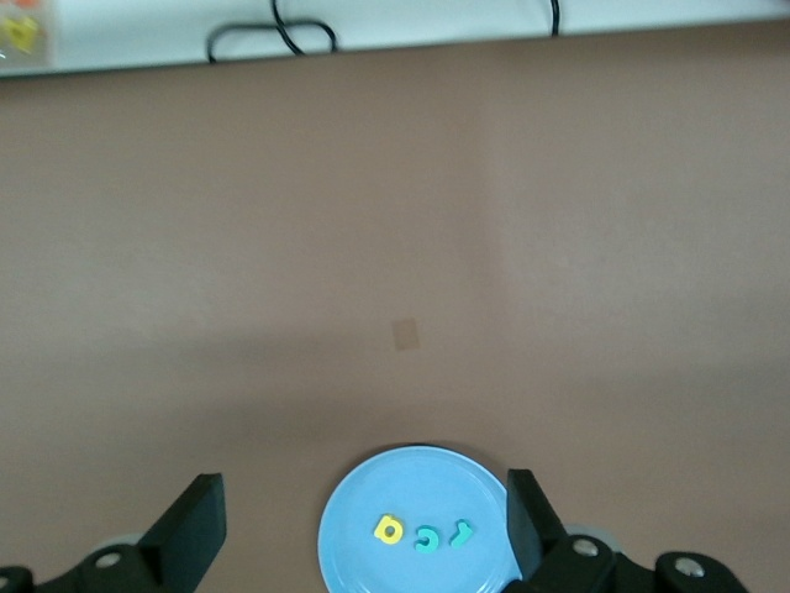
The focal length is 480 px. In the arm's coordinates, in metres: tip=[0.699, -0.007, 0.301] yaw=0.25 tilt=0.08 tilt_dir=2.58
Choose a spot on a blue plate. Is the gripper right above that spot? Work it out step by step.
Blue plate: pixel (412, 524)
Going straight down, the gripper lands at: (407, 356)
Offset right in the image ≈ 0.003 m
Offset up in the image ≈ -0.167 m
Image right, in the arm's axes = (cos(yaw), sin(yaw)) = (cos(0.25), sin(0.25)) = (0.969, 0.247)
Image up, in the arm's axes = (-sin(yaw), cos(yaw)) = (-0.247, 0.969)
Move = offset right × image right + offset up × image up = 0.003 × (0.969, 0.247) + (-0.167) × (-0.247, 0.969) = (0.044, -0.161) m
Goal = tip + move = (0.699, -0.007) + (0.044, -0.161) = (0.743, -0.168) m
Length of the move = √(0.044² + (-0.161)²) = 0.167 m
Lined up (within 0.02 m)? 0.167 ≥ 0.02, so no
